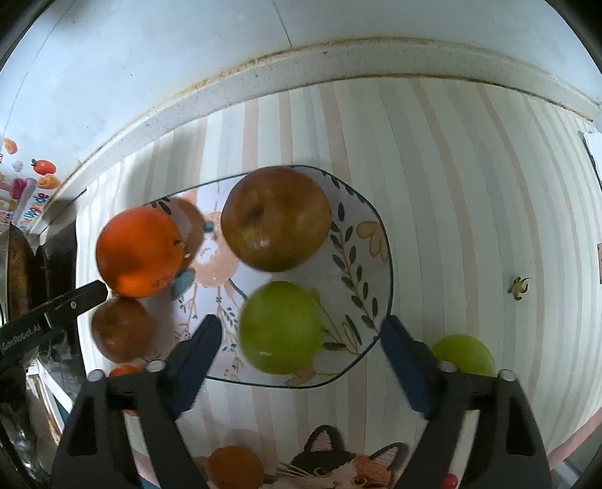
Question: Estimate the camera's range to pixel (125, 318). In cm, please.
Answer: Depth: 14.7 centimeters.

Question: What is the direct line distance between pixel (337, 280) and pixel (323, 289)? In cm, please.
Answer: About 1.2 centimeters apart.

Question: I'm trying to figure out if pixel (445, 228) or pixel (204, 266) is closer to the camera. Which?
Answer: Pixel (445, 228) is nearer.

